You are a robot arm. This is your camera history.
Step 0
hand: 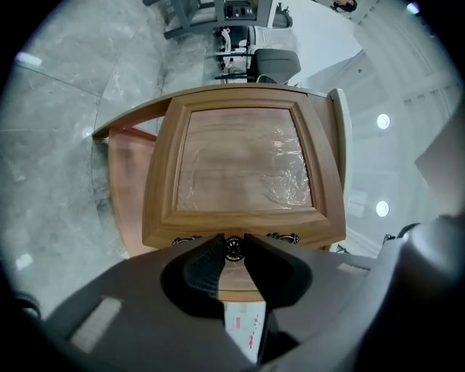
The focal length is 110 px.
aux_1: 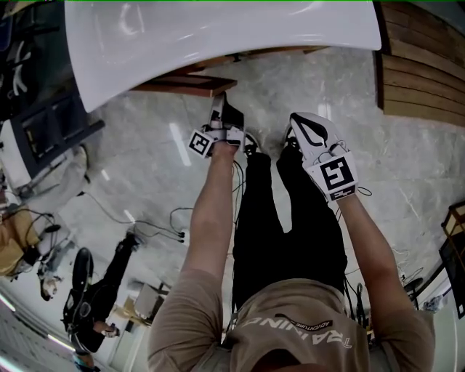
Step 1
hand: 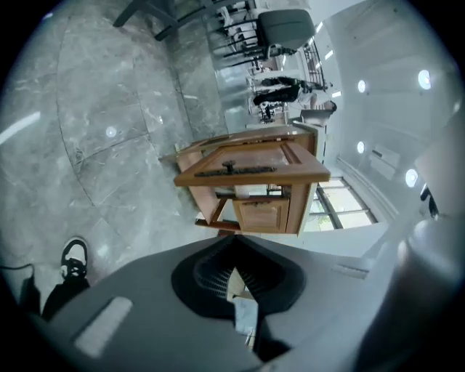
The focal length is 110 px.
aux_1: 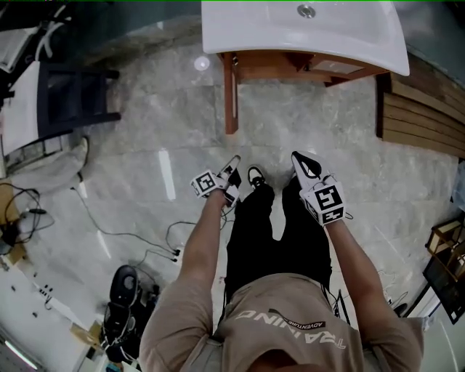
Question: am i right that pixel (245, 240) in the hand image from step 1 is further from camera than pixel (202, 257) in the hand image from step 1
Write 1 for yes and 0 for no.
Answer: 1

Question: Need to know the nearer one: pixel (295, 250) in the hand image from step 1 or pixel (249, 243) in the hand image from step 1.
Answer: pixel (295, 250) in the hand image from step 1

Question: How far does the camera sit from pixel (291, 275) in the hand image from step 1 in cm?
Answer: 4.6 cm

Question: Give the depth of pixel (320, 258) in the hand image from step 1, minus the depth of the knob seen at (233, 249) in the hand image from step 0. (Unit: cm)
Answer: -4.7 cm

